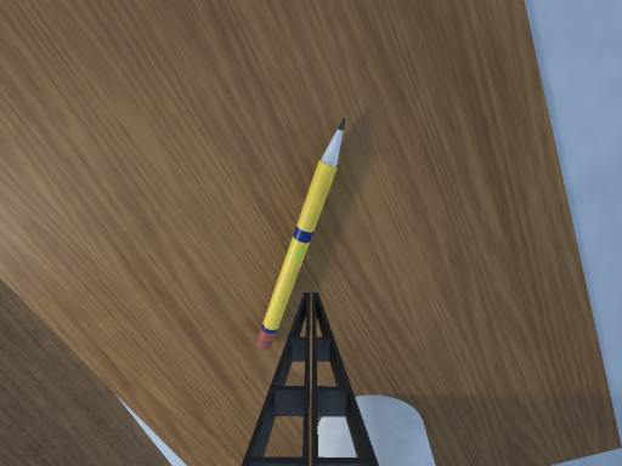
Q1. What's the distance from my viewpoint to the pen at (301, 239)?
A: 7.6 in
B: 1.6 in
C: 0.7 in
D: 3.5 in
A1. A

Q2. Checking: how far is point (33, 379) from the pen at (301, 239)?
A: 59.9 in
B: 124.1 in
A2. A

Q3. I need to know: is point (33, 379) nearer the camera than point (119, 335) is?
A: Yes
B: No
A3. B

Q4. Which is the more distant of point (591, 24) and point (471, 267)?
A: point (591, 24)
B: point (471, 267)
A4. B

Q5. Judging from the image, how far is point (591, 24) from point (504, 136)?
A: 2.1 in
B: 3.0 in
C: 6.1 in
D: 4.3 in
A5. A

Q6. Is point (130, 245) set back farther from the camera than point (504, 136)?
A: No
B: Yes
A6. B

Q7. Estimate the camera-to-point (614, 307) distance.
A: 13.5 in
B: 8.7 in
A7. B

